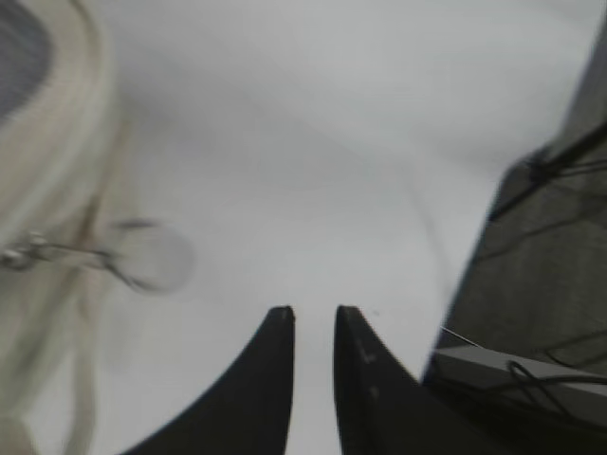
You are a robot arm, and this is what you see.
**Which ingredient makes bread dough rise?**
Yeast

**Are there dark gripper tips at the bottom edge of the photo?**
Yes, two dark tips poke in from the bottom edge.

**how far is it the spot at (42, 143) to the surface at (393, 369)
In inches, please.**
It comes to 8.3 inches.

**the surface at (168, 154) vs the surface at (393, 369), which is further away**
The surface at (168, 154) is the more distant one.

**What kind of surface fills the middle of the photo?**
A plain white tabletop

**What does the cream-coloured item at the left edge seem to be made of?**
Fabric

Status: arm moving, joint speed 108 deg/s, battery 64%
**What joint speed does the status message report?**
The reported joint speed is 108 deg/s.

